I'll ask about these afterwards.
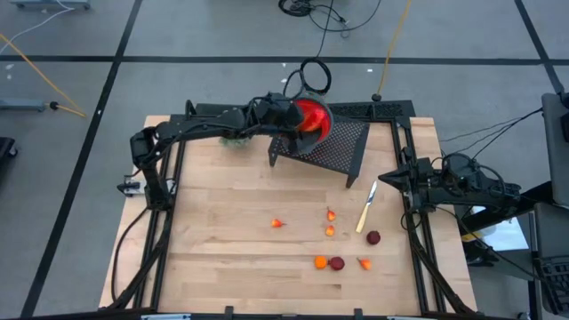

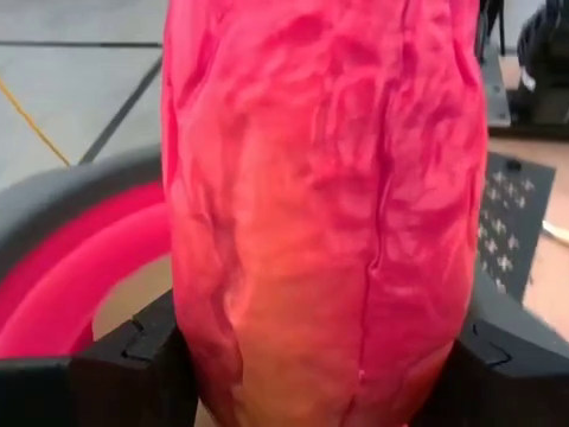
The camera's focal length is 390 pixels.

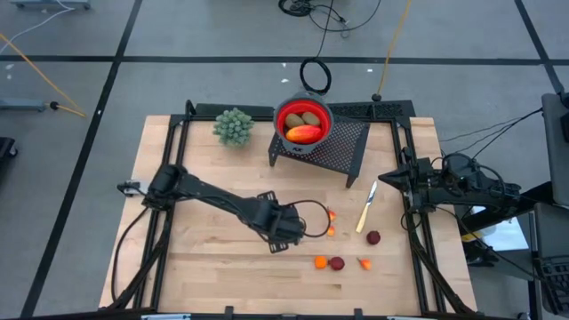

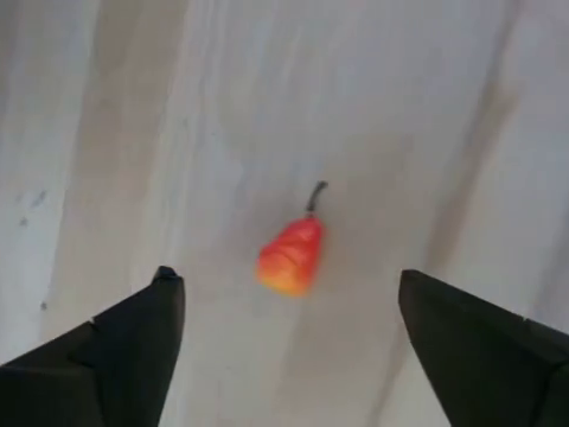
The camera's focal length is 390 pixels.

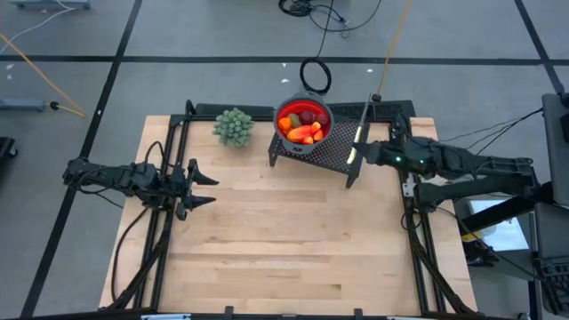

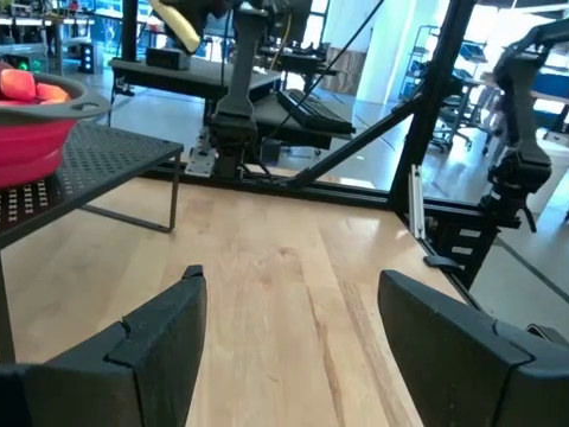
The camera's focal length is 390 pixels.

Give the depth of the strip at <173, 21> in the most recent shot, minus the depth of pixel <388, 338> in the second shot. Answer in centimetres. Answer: 35.4
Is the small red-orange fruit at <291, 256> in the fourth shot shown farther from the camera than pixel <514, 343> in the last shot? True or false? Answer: true
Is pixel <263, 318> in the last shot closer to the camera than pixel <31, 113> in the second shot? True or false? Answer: true
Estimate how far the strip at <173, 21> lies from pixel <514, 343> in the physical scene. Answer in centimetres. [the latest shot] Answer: 45.0
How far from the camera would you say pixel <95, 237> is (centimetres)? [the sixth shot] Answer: 51.6
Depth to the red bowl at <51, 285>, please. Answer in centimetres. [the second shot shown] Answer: 16.1
